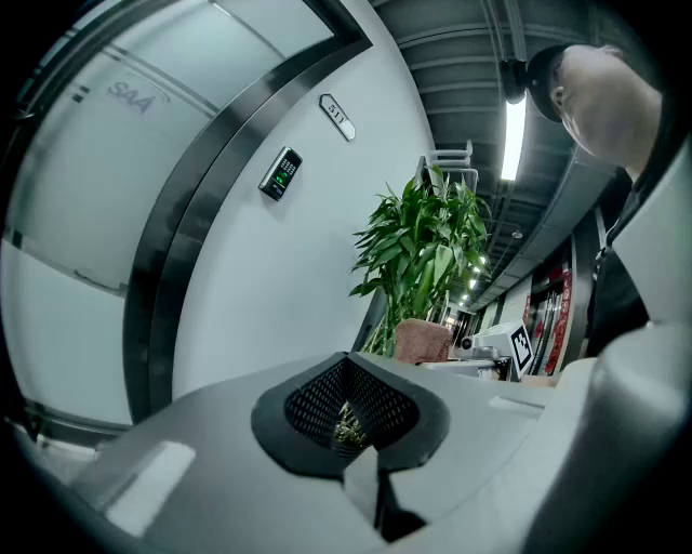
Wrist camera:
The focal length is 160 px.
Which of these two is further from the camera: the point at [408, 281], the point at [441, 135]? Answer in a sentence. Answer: It would be the point at [441, 135].
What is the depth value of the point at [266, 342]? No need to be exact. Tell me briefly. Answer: Estimated at 61 cm.
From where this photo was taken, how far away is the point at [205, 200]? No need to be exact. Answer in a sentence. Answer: It's about 34 cm away.
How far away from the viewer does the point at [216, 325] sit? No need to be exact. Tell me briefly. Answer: Close to 45 cm.
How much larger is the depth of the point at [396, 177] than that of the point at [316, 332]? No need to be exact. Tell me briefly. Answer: 24 cm.
